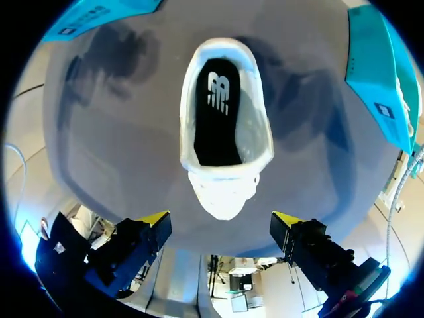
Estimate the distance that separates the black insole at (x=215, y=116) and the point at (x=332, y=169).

12.2 inches.

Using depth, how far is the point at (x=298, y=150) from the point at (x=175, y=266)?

29.8 inches.

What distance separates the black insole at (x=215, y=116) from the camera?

7.1 inches.

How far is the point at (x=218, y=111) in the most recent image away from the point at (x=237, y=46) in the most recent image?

4.0 inches.

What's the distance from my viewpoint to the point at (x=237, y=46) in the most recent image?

3.2 inches.

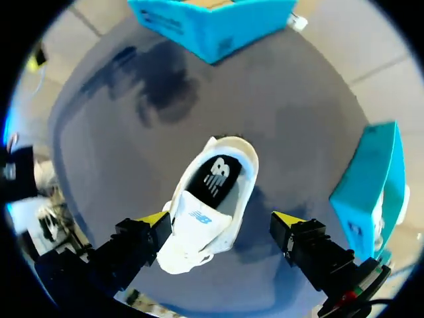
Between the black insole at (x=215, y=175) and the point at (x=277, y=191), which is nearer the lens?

The black insole at (x=215, y=175).

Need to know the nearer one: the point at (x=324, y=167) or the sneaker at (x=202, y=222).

The sneaker at (x=202, y=222).

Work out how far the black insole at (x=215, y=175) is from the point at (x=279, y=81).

9.6 inches.

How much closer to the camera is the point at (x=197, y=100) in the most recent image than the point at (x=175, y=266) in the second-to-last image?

12.1 inches.

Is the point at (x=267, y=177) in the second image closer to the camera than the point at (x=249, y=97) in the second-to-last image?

No.

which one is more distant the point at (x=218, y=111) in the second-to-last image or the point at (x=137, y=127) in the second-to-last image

The point at (x=137, y=127) in the second-to-last image.

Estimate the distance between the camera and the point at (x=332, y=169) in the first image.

10.6 inches.

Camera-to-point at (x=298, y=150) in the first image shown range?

9.7 inches.

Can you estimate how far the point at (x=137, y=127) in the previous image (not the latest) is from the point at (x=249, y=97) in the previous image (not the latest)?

8.1 inches.

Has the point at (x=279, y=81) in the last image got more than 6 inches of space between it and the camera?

Yes.

